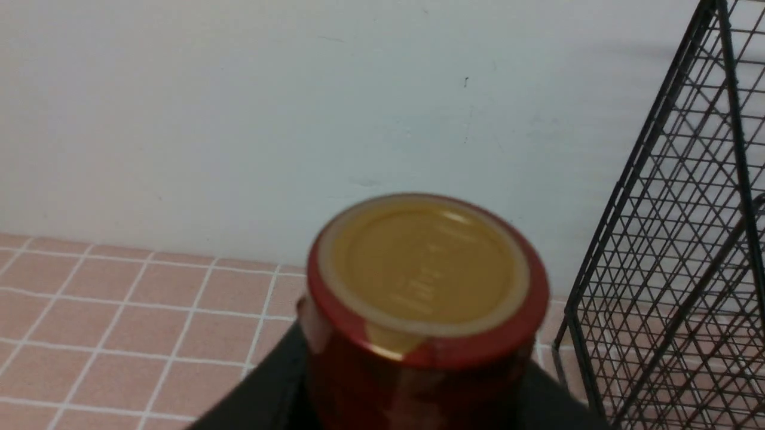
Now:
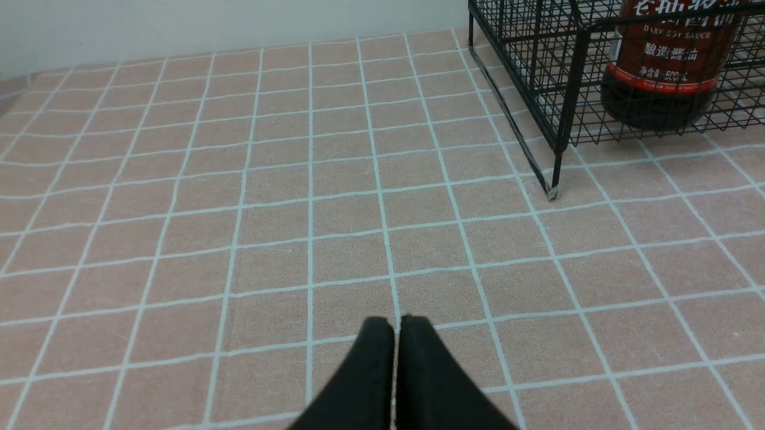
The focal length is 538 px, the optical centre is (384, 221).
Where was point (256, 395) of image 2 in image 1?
out of view
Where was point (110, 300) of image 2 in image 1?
out of view
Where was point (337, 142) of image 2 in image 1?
out of view
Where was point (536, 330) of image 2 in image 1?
out of view
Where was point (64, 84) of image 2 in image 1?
[6, 276]
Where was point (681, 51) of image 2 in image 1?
out of view
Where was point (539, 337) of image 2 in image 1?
out of view
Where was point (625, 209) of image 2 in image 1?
out of view
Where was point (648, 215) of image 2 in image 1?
out of view
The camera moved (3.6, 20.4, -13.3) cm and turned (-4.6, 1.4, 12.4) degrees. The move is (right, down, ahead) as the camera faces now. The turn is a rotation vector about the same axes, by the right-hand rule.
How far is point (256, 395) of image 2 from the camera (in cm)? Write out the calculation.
In image 1: out of view, so can't triangulate
Estimated depth ≈ 27.1 cm
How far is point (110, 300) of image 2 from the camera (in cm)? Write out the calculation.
In image 1: out of view, so can't triangulate
Estimated depth ≈ 32.2 cm
